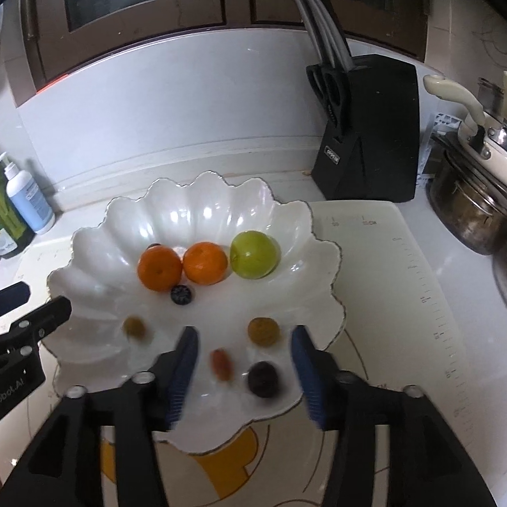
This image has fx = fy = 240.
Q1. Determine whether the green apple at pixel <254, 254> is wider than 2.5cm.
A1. yes

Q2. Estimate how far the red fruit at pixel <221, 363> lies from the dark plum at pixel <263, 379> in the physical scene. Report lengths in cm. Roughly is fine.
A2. 4cm

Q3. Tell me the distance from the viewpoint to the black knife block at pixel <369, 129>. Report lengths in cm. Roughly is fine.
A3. 23cm

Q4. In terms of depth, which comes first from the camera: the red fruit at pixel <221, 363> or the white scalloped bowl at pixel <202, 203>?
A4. the red fruit

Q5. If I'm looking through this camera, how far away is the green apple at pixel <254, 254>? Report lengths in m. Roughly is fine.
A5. 0.22m

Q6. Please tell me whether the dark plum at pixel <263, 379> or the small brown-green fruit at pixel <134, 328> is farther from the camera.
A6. the small brown-green fruit

